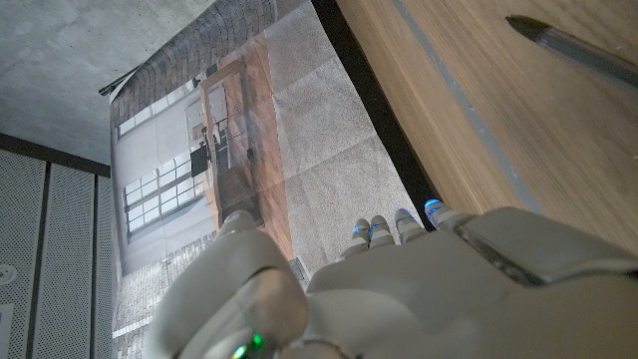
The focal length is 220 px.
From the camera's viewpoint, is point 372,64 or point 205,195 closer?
point 372,64

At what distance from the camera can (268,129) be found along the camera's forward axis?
1.885 ft

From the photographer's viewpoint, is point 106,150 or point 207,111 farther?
point 106,150

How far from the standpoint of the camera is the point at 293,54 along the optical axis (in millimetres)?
613

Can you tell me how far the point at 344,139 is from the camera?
19.80 inches

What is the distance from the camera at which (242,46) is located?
0.689 metres

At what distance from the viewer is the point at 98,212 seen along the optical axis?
1.228 meters

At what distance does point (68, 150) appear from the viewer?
1.197m

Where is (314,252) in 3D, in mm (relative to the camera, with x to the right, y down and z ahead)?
(-12, 118, 458)

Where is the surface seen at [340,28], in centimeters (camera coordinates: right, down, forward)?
(5.8, -42.4, 62.8)

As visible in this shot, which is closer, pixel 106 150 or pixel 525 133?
pixel 525 133

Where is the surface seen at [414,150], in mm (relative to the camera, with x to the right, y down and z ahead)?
(202, -80, 474)

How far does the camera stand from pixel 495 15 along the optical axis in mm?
162

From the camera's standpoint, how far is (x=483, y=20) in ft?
0.569

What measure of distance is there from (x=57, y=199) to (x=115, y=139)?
28.30 inches

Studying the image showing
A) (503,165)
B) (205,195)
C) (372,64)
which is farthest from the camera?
(205,195)

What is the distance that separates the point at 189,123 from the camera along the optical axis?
67.1 centimetres

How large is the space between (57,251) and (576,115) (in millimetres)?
1678

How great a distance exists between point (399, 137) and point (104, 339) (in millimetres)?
1536

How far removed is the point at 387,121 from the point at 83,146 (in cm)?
160.2

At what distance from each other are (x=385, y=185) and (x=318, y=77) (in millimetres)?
314

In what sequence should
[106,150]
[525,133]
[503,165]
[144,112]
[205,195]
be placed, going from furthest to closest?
[106,150], [144,112], [205,195], [503,165], [525,133]

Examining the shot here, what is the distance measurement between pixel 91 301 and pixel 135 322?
0.849 meters
